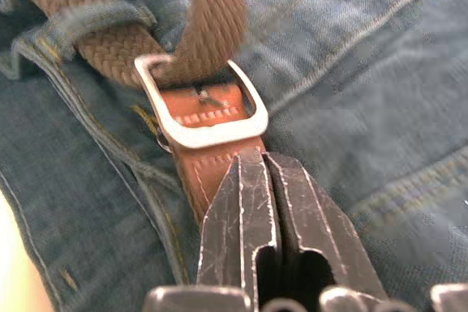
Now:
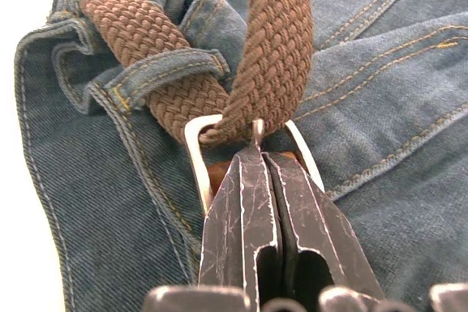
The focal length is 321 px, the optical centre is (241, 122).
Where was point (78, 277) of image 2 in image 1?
[34, 220]
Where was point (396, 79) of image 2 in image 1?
[309, 8]
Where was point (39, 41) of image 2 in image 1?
out of view
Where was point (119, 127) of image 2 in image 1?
[55, 79]
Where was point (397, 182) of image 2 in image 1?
[317, 95]
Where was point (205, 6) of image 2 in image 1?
out of view
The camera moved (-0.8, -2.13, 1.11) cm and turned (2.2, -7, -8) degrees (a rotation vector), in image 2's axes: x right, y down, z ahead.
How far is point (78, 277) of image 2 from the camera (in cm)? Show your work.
Same point in image 1: (34, 220)
Lens distortion: small
Corrected for the turn = (34, 220) rotated by (-2.2, 7, 8) degrees = (72, 201)
Parallax in y = 201 - 277 = -76 px
Pixels from centre = 201 - 122 = 79 px
Depth = (focal length * move down - pixels from centre * move ahead) / parallax = (321 * (-2.13) - 79 * 1.11) / (-76) = (-683.73 - 87.69) / (-76) = -771.42 / (-76) = 10.2 cm
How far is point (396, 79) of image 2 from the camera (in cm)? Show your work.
Same point in image 1: (309, 8)
Lens distortion: small
Corrected for the turn = (309, 8) rotated by (-2.2, 7, 8) degrees = (365, 31)
Parallax in y = 31 - 79 = -48 px
Pixels from centre = 31 - 122 = -91 px
Depth = (focal length * move down - pixels from centre * move ahead) / parallax = (321 * (-2.13) - (-91) * 1.11) / (-48) = (-683.73 - (-101.01)) / (-48) = -582.72 / (-48) = 12.1 cm
